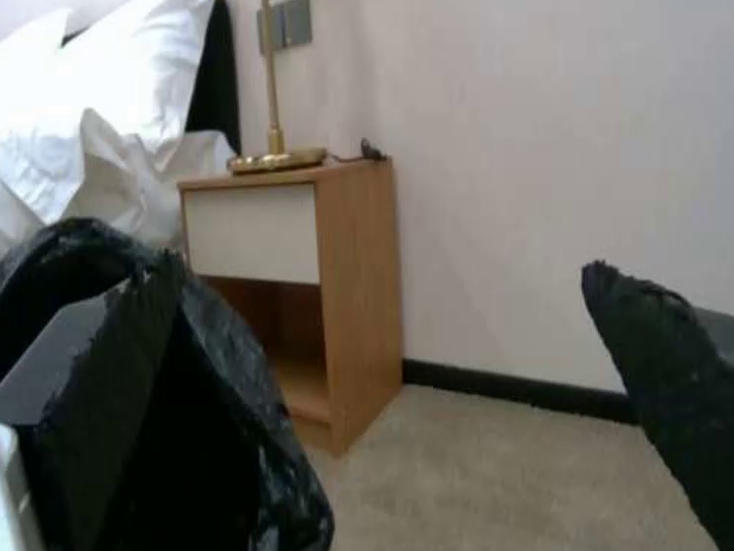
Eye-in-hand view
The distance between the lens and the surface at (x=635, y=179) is 93.3 centimetres.
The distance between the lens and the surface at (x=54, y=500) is 6.8 centimetres.
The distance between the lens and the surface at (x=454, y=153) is 110.3 centimetres.
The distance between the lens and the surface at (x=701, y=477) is 8.7 centimetres.
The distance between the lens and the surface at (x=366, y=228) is 105.7 centimetres.
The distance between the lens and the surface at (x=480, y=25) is 103.2 centimetres.
